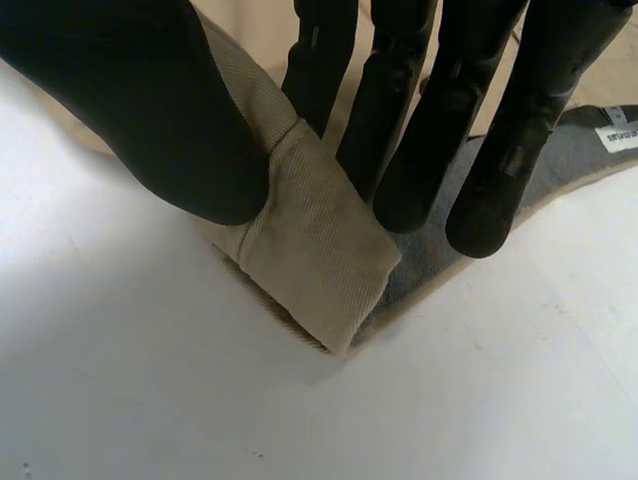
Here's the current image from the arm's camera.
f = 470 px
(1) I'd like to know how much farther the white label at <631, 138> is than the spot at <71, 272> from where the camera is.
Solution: 5.8 in.
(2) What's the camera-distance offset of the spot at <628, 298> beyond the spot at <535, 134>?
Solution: 3.8 in.
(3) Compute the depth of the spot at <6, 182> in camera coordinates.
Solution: 5.2 in.
